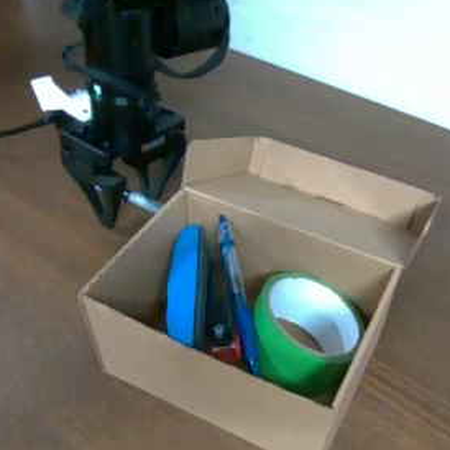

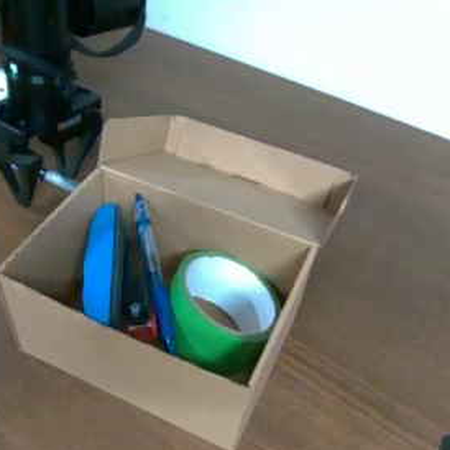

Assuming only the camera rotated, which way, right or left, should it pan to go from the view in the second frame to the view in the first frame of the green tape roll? left
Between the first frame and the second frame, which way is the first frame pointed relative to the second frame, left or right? left
